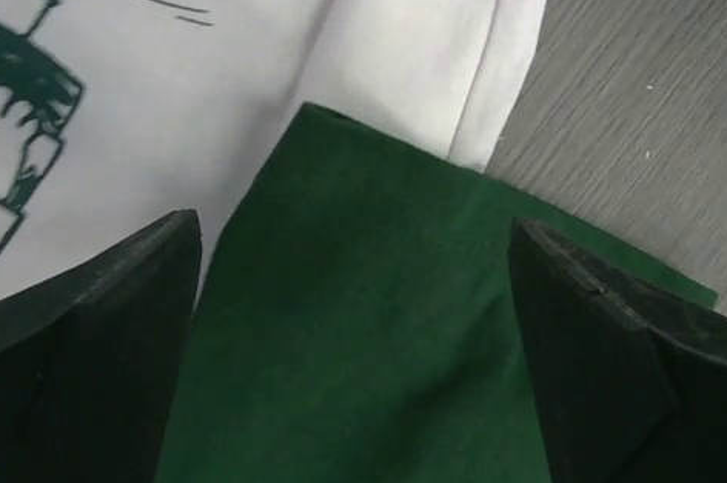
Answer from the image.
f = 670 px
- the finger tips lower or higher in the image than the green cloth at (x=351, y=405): higher
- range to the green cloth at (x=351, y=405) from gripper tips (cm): 8.4
